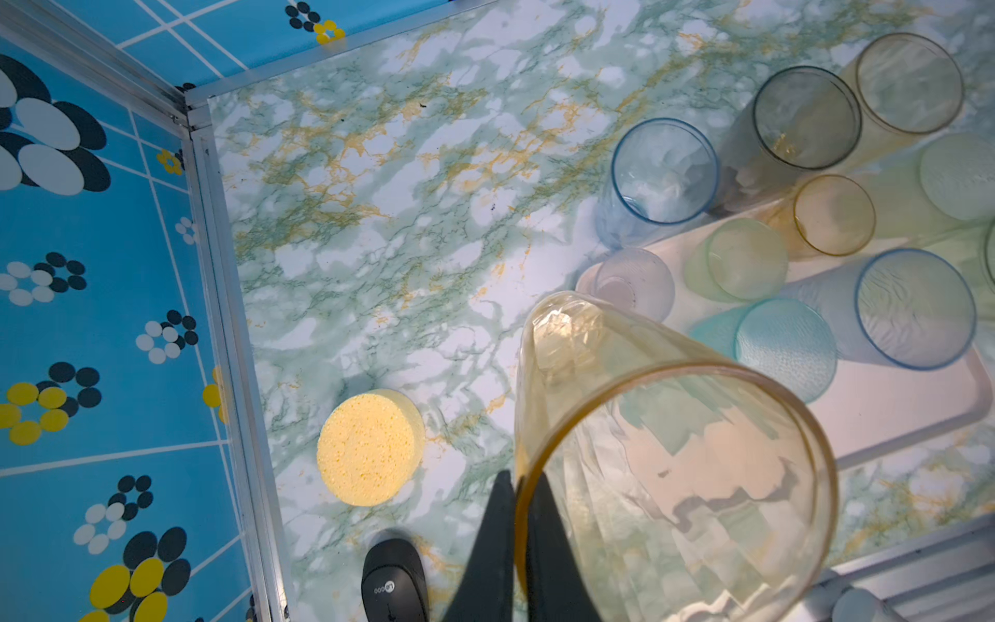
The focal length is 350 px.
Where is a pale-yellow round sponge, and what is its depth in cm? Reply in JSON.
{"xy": [371, 441], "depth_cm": 35.7}
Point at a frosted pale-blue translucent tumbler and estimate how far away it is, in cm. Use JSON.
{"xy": [772, 335], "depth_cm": 27.6}
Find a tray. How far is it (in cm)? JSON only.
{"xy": [882, 409], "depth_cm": 36.9}
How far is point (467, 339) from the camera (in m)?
0.402
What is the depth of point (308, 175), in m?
0.435
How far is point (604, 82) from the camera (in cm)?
43.5
